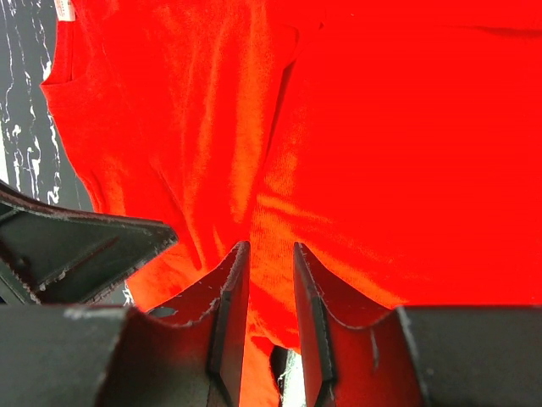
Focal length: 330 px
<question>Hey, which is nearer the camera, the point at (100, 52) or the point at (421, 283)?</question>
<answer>the point at (421, 283)</answer>
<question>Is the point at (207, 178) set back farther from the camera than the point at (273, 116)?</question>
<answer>yes</answer>
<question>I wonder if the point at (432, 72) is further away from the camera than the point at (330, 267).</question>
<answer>no</answer>
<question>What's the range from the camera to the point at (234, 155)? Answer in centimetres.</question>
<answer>around 21.2 cm</answer>
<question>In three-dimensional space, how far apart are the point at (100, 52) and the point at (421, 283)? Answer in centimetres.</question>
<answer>around 28.4 cm</answer>
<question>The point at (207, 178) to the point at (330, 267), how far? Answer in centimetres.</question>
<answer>around 9.9 cm</answer>
